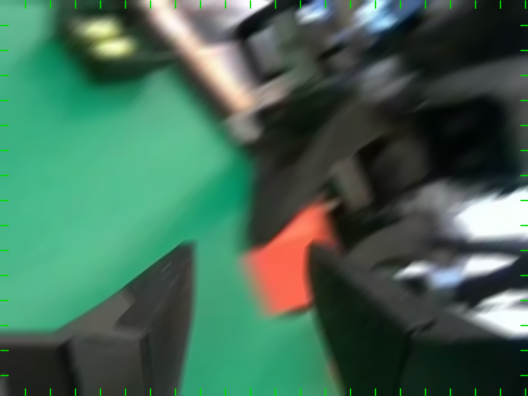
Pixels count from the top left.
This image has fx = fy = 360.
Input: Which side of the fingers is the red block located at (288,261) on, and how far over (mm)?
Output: 18mm right.
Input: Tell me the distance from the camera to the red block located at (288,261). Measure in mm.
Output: 136mm.
